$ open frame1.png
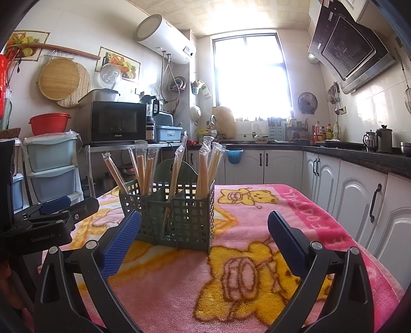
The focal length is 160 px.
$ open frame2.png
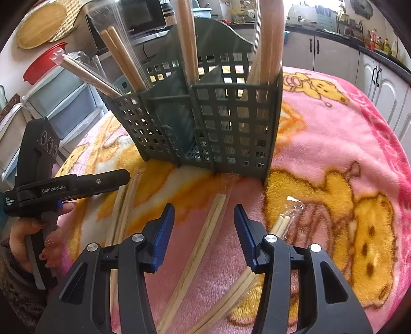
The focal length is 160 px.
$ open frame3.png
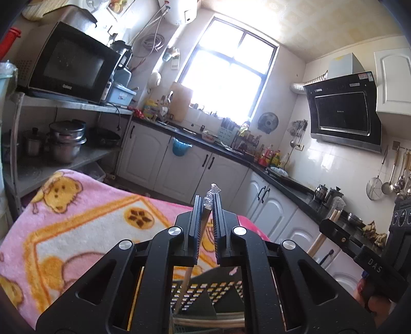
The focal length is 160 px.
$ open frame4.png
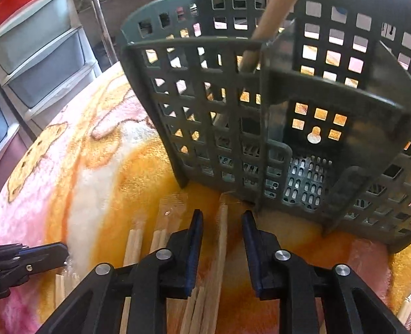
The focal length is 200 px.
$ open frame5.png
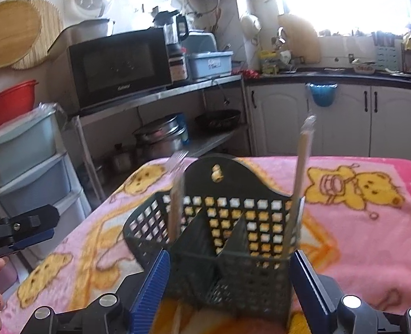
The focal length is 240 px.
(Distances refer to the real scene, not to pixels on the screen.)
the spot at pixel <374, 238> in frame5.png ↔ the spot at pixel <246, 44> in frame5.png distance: 1.84m
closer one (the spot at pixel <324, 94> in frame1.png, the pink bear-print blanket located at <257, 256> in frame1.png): the pink bear-print blanket located at <257, 256> in frame1.png
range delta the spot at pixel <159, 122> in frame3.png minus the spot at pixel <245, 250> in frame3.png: 1.48m
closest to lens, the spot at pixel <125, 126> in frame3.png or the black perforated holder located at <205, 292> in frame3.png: the black perforated holder located at <205, 292> in frame3.png
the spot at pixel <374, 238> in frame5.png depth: 0.27m
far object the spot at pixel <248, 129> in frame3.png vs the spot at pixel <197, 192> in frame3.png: the spot at pixel <248, 129> in frame3.png
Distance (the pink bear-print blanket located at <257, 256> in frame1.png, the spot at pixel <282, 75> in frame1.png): 2.44m
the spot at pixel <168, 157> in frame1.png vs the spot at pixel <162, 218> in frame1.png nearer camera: the spot at pixel <162, 218> in frame1.png
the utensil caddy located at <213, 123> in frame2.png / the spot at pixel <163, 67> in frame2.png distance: 0.11m
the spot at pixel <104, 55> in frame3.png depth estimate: 0.46m
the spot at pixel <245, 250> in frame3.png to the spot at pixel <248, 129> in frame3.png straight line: 2.08m
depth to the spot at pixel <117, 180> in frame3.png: 1.42m
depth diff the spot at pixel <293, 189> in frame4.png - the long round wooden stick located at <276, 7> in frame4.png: 0.09m
